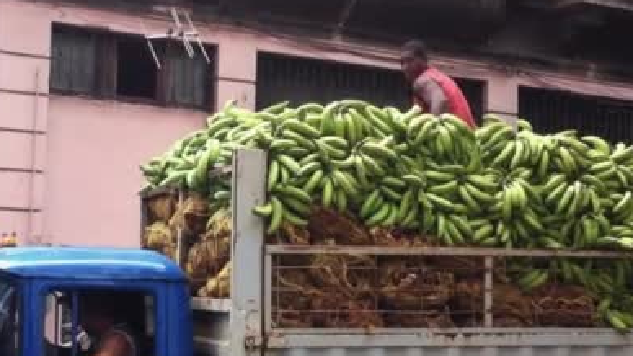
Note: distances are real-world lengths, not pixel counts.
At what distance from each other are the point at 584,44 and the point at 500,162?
31.3 feet

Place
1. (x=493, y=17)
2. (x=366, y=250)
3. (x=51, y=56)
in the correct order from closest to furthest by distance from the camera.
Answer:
(x=366, y=250) → (x=51, y=56) → (x=493, y=17)

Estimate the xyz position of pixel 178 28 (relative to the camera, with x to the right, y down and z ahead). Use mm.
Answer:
(-1550, -1678, 11458)

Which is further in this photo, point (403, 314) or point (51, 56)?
point (51, 56)

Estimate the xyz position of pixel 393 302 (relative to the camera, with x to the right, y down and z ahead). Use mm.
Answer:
(371, 599, 4933)

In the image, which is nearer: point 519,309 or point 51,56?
point 519,309

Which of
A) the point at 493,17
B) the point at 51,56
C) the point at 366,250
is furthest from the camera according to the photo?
the point at 493,17

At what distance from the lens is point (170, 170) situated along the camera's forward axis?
5.78 m

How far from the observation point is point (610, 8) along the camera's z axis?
13.7m

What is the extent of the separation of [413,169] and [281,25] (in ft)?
24.0

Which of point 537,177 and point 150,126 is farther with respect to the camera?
point 150,126

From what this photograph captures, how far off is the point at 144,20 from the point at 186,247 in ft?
21.3

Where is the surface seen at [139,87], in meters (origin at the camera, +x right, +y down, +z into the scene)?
(-2.00, -1.02, 11.49)

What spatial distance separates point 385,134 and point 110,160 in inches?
255

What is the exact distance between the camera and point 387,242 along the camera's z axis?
16.3 feet

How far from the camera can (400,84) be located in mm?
13161

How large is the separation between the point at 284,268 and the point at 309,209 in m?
0.30

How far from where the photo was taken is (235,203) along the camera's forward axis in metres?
4.64

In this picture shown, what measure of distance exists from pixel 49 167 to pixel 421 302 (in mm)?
6679

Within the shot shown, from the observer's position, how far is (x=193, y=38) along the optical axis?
1152cm

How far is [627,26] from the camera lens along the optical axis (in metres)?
14.3

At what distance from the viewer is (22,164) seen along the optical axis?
10484mm

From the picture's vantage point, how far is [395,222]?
500 cm
